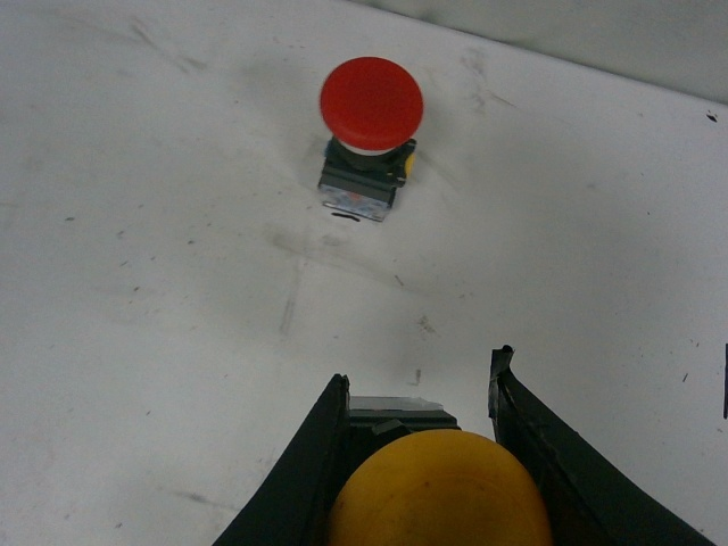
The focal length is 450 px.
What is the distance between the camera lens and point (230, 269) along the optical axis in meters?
0.221

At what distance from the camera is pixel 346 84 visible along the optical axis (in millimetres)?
168

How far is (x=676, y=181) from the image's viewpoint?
0.253 meters

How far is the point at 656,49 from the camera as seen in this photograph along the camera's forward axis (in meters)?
0.241

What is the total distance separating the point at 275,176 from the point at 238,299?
68 millimetres

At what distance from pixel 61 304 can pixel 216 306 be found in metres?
0.072

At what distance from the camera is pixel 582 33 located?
0.242m

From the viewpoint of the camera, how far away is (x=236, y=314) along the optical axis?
0.216 m

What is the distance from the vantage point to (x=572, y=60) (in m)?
0.264

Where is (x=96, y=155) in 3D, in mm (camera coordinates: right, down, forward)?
(-139, -64, 233)

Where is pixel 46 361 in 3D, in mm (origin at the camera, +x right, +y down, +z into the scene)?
(-145, 38, 204)

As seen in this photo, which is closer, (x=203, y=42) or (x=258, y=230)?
(x=258, y=230)

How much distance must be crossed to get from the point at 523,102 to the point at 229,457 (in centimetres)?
24.3

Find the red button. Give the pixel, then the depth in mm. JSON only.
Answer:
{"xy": [372, 99], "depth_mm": 167}

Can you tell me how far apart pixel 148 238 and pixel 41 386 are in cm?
8.1

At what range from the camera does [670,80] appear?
10.27 inches

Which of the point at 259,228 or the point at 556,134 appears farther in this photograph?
the point at 556,134

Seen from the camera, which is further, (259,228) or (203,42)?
(203,42)
